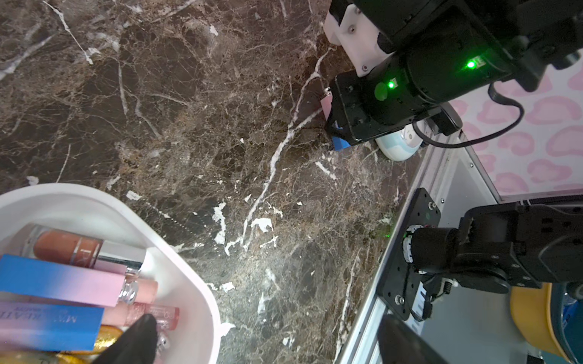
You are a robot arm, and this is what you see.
Q: Between pixel (549, 292) and pixel (52, 337), what's closest to the camera?
A: pixel (52, 337)
Q: I'd like the distance from the camera to pixel (490, 250). Round it.
A: 12 inches
Q: For this image, determine the depth of pixel (66, 324). Round it.
A: 6 inches
